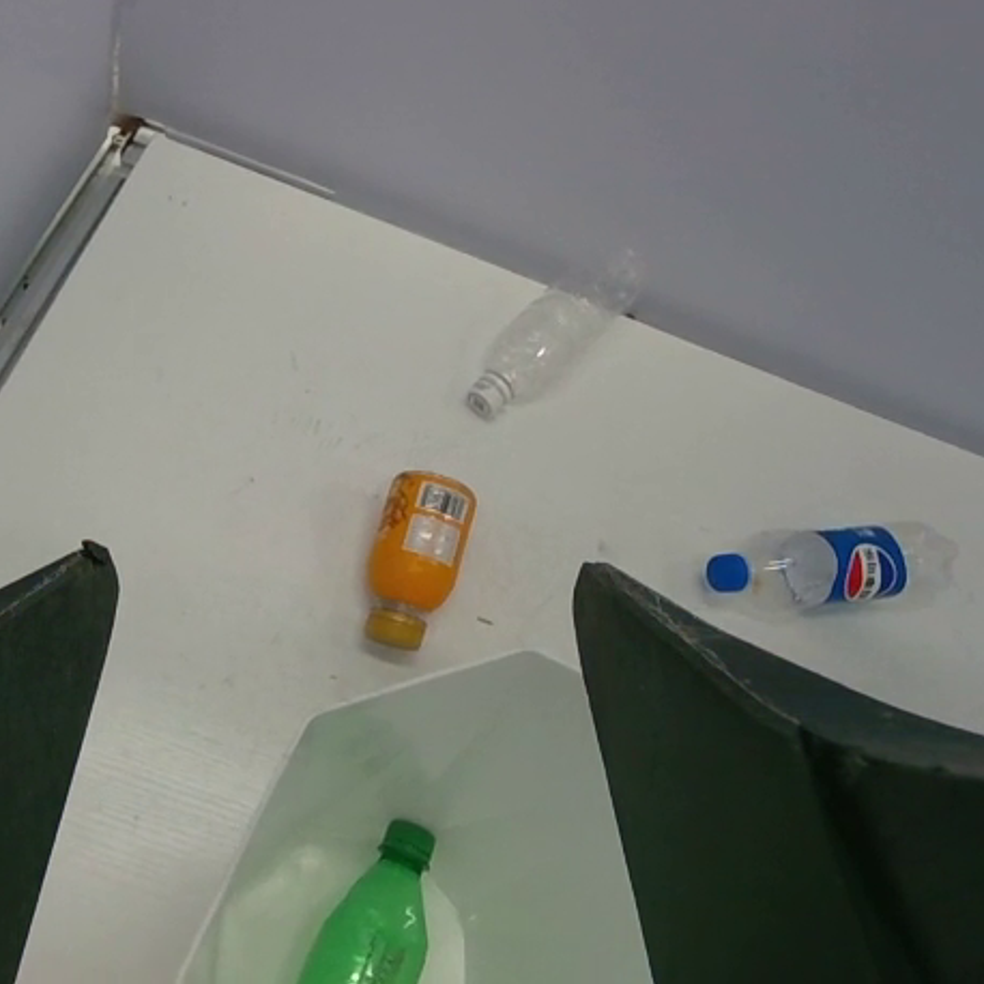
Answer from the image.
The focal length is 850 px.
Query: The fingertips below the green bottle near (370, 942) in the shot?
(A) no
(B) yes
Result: (A) no
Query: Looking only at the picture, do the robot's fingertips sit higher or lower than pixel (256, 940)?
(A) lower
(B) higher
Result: (B) higher
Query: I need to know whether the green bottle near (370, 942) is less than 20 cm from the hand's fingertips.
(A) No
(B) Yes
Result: (A) No
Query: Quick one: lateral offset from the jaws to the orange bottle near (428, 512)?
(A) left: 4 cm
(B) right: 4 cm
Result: (B) right: 4 cm
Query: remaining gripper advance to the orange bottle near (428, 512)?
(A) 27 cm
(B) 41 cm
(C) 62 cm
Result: (A) 27 cm
